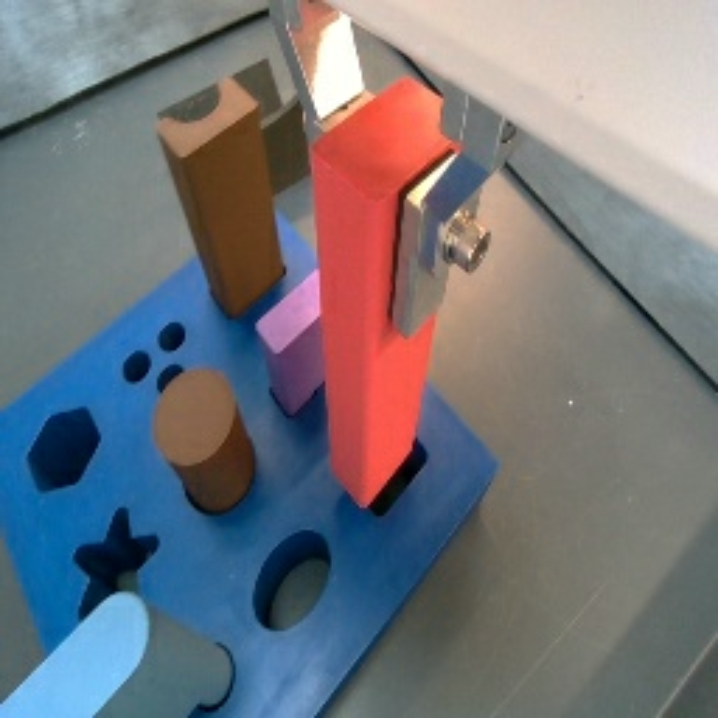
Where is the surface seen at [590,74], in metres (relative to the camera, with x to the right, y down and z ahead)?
(0.037, -0.033, 0.067)

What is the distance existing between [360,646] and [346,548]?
3.7cm

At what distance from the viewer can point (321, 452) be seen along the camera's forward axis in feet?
0.855

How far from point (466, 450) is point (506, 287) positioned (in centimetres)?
15.5

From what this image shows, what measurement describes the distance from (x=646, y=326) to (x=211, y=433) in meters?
0.340

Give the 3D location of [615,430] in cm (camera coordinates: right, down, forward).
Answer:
(19.2, 3.7, 31.6)

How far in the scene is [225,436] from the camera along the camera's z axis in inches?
8.31

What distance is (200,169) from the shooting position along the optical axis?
226 mm

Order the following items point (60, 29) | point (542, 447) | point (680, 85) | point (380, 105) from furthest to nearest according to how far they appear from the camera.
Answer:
point (60, 29) → point (542, 447) → point (380, 105) → point (680, 85)

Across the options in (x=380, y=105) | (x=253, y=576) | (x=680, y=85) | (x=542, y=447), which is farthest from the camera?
(x=542, y=447)

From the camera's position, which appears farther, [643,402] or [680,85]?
[643,402]

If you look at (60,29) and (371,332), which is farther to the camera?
(60,29)

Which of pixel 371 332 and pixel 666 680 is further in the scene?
pixel 666 680

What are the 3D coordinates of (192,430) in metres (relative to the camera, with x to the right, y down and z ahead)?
(-0.077, 0.025, 0.212)

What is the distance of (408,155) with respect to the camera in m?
0.126

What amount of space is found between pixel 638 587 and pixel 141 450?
31.3 cm

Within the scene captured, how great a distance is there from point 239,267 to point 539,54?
9.27 inches

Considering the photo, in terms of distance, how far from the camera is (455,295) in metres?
0.369

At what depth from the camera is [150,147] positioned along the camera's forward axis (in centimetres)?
45.6

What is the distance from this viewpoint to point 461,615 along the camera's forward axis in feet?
0.880

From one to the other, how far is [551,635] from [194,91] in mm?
517

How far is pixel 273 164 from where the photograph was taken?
1.316ft

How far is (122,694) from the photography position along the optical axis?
127mm
